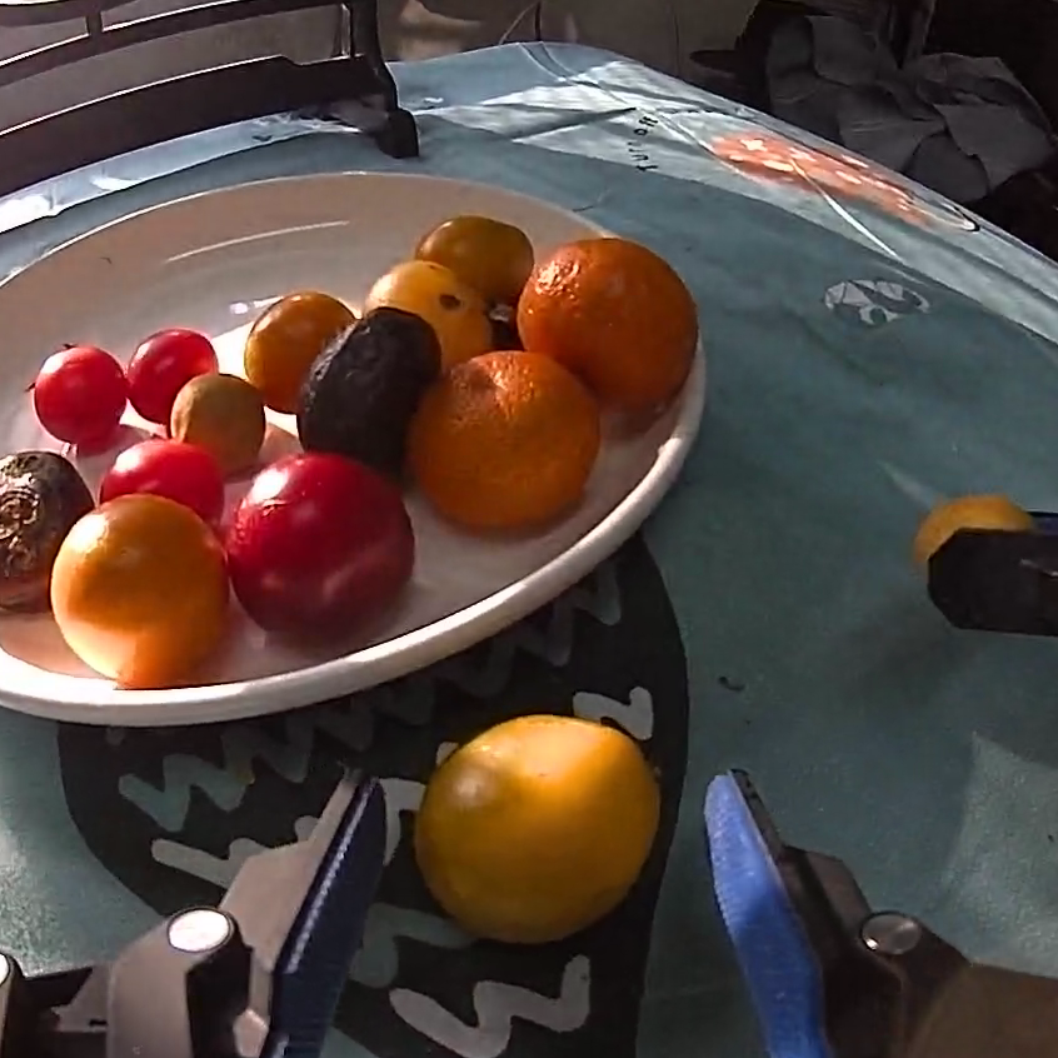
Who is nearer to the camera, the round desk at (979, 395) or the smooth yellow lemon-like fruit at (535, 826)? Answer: the smooth yellow lemon-like fruit
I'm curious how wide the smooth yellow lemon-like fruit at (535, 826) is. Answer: roughly 4.2 cm
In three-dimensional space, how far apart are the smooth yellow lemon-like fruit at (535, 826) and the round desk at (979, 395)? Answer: roughly 23.9 cm
